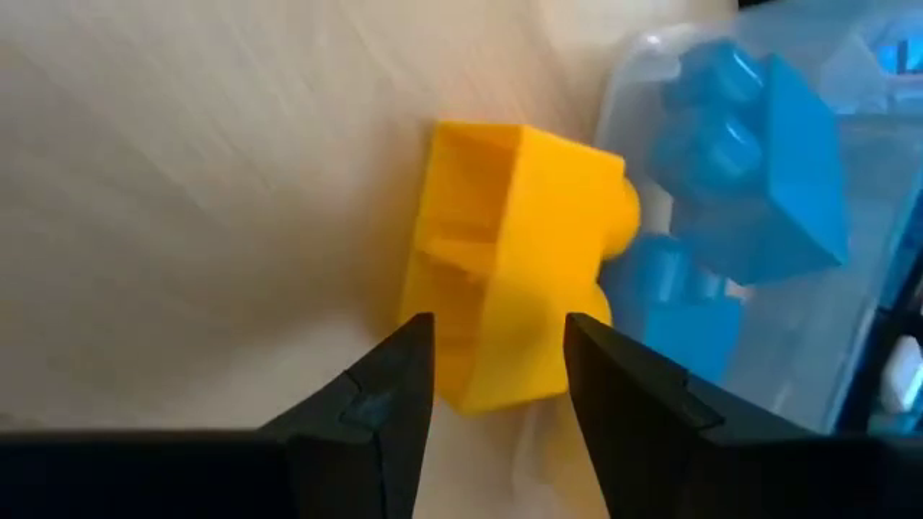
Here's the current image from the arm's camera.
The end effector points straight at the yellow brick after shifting 0.3 centimetres to the right and 1.6 centimetres up.
